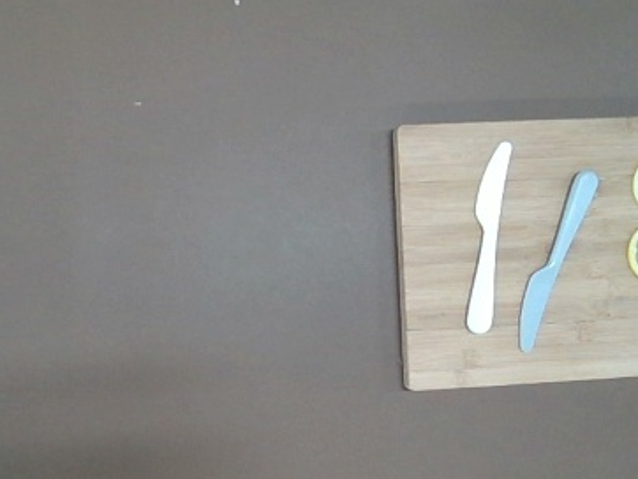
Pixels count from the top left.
Operator: Camera distance of the board near [573, 250]? Measure in meters. Format: JSON
Robot: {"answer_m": 0.649}
Operator: Guess how far pixel [570, 39] is from the lens. Measure in meters. Format: JSON
Robot: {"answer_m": 0.677}
Operator: Can you measure pixel [318, 420] to pixel [554, 441]? Measure in meters. Format: JSON
Robot: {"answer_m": 0.226}
